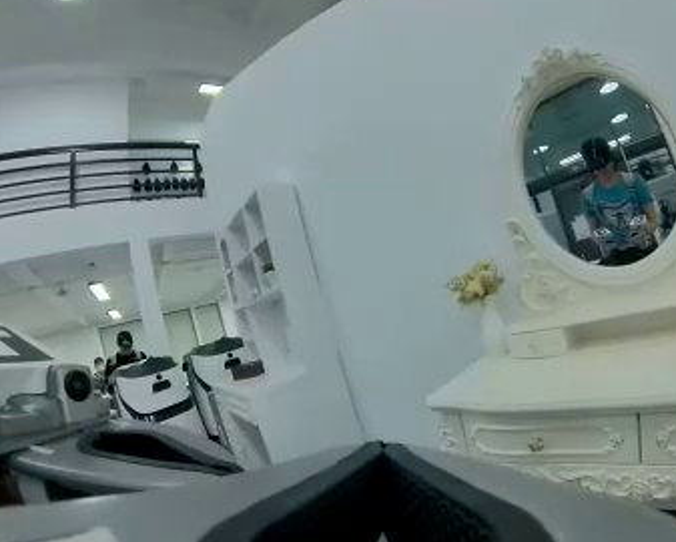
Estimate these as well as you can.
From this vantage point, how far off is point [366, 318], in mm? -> 1427 millimetres.
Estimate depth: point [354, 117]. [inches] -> 52.3 inches.
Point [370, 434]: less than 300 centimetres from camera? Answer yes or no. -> Yes.
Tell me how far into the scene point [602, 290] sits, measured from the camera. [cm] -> 59.8 centimetres.
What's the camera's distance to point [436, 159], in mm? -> 1003 millimetres.
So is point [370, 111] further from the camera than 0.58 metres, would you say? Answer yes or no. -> Yes.
